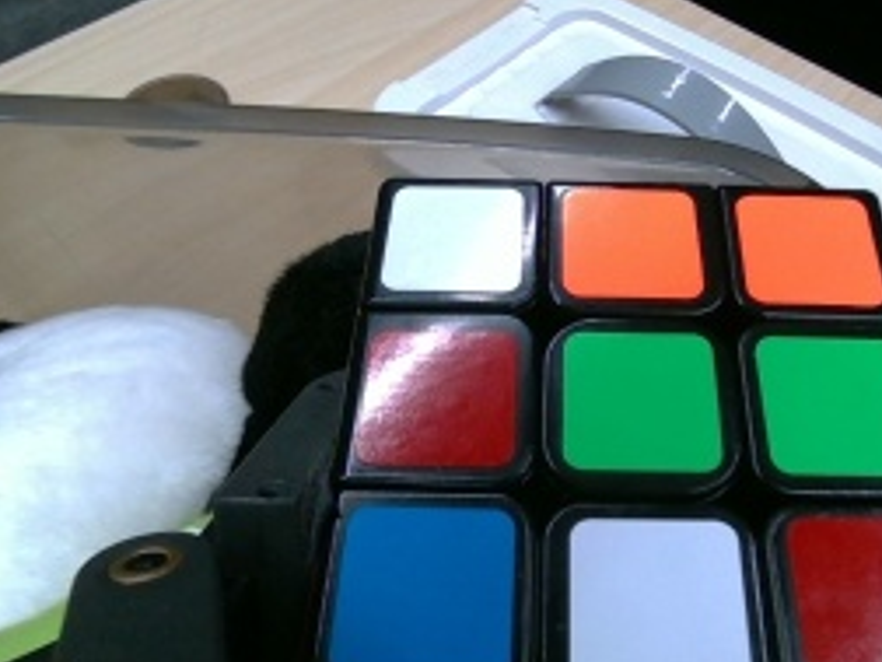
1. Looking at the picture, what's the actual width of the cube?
1.7 cm
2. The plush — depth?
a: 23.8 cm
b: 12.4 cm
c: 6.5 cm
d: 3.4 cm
b
